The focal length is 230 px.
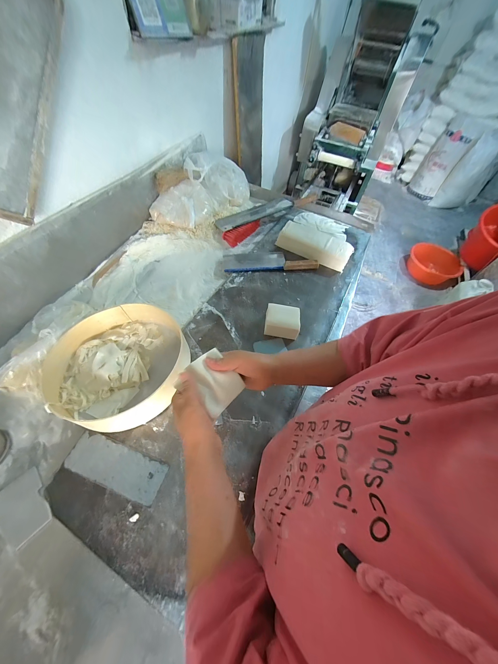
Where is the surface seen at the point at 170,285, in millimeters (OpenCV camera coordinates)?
(-251, -150, 734)

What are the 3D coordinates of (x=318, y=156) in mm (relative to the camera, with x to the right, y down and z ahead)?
(479, -1220, 1592)

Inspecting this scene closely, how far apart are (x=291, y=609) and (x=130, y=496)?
14.54 inches

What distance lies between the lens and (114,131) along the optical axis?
642mm

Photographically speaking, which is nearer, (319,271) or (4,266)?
(4,266)

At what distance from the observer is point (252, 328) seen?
24.93 inches

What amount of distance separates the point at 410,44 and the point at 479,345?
83.38 inches

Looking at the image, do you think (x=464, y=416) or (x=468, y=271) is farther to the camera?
(x=468, y=271)

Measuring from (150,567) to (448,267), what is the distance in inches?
92.48

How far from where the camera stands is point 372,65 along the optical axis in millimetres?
1543

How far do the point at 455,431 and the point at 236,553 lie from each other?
0.245 metres

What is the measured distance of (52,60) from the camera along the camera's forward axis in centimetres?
43.0

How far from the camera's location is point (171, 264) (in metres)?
0.783

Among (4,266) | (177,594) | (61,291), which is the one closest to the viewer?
(177,594)

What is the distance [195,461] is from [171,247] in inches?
28.54

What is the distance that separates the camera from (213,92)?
0.896 m

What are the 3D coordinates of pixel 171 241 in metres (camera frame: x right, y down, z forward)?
(-0.275, -0.320, 0.813)

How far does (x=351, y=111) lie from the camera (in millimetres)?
1495

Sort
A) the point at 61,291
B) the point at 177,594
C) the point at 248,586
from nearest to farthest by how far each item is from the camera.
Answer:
the point at 248,586 → the point at 177,594 → the point at 61,291

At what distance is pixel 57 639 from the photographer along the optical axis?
1.117ft

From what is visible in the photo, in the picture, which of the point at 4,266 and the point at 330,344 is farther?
the point at 4,266

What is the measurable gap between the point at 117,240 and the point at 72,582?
817 millimetres

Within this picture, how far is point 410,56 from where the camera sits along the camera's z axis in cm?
135.3
